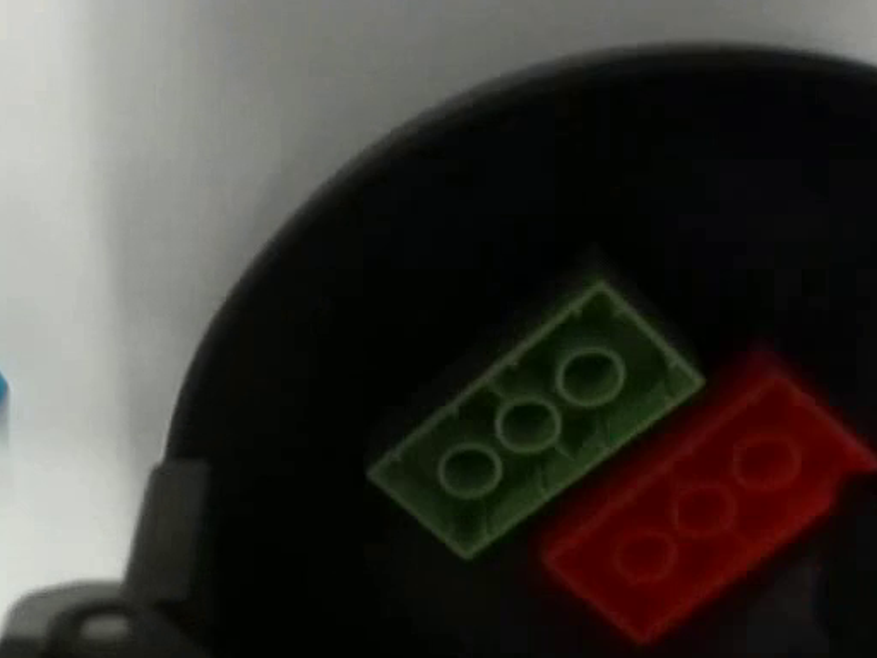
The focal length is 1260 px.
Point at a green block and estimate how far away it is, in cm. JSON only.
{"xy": [590, 381], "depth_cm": 24.9}
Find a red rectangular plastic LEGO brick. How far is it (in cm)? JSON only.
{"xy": [727, 484], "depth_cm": 25.5}
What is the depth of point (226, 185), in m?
0.260
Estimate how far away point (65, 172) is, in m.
0.262
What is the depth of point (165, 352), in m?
0.279
